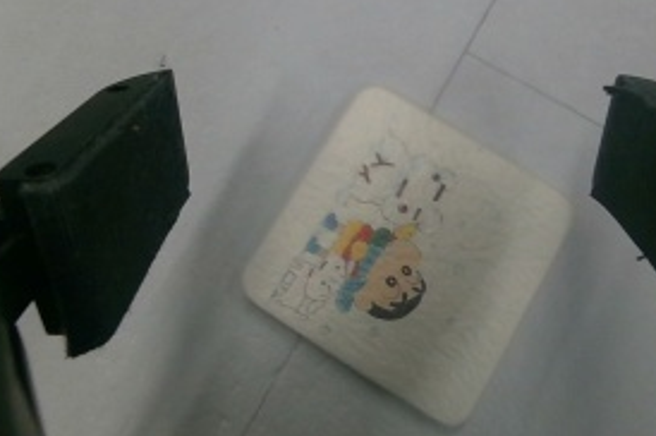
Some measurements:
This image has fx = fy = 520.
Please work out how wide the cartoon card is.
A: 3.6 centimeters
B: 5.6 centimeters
B
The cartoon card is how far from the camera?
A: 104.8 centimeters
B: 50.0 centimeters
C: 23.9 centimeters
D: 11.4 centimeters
D
